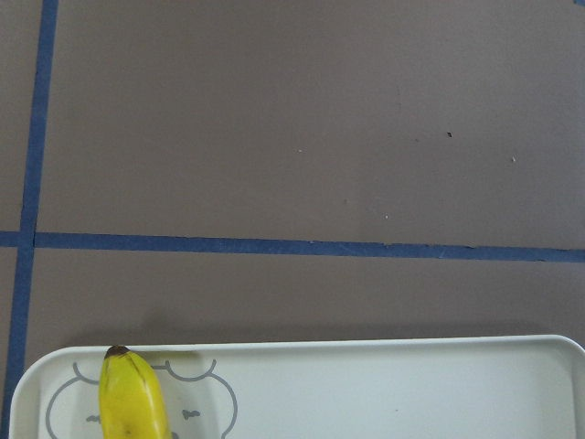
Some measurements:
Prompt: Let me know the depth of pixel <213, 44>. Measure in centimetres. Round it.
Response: Roughly 30 cm.

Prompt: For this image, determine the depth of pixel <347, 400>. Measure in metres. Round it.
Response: Roughly 0.28 m.

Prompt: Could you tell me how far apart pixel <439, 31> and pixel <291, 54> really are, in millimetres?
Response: Roughly 117 mm.

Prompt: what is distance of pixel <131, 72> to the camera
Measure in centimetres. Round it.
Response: Roughly 29 cm.

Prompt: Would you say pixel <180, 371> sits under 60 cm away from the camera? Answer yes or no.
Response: Yes.

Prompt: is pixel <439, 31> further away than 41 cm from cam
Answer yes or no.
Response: No.

